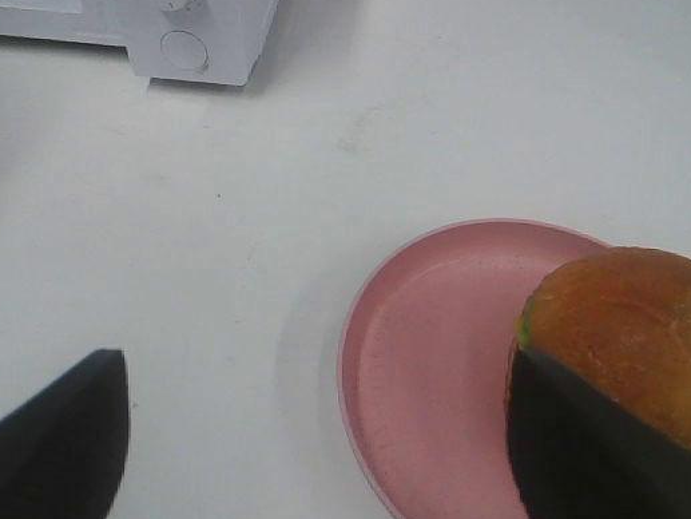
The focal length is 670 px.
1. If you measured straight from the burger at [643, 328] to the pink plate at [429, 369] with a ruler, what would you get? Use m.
0.133 meters
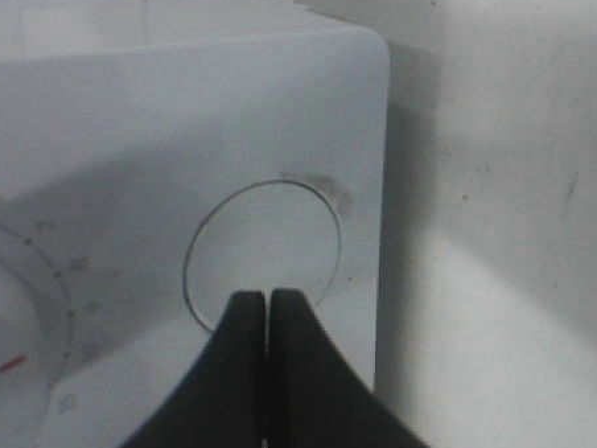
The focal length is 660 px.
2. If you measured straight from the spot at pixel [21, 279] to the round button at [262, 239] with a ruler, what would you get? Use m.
0.050 meters
